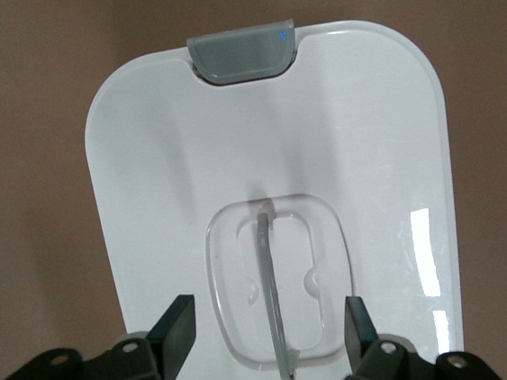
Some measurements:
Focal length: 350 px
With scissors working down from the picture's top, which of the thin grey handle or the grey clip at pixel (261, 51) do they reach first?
The grey clip.

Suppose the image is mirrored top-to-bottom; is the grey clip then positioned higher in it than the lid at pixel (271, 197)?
No.

